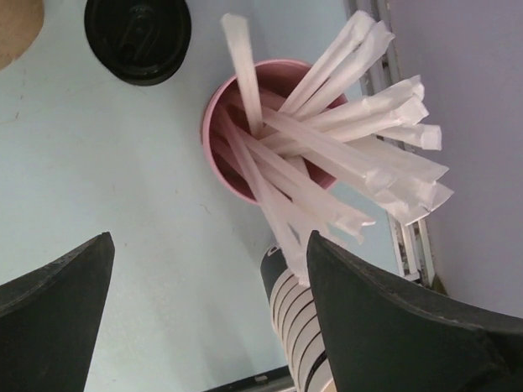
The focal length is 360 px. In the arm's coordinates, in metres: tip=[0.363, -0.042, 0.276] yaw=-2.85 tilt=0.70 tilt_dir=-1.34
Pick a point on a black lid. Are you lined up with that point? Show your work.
Black lid: at (137, 28)
Spot straight below the gripper: (198, 171)
Error right in the picture ≈ -0.055 m
Error up in the picture ≈ 0.133 m
Picture right, in the arm's axes = (cos(yaw), sin(yaw)) = (cos(-2.85), sin(-2.85)) = (-0.958, -0.287)
Picture up, in the arm's axes = (-sin(yaw), cos(yaw)) = (0.287, -0.958)
Move = error right × picture right + error up × picture up = -0.055 × (-0.958, -0.287) + 0.133 × (0.287, -0.958) = (0.091, -0.112) m
Target = tip + move = (0.363, -0.042) + (0.091, -0.112) = (0.454, -0.154) m
Length of the move = √(0.091² + (-0.112)²) = 0.144 m
Lined up (within 0.02 m)? 0.144 ≥ 0.02, so no
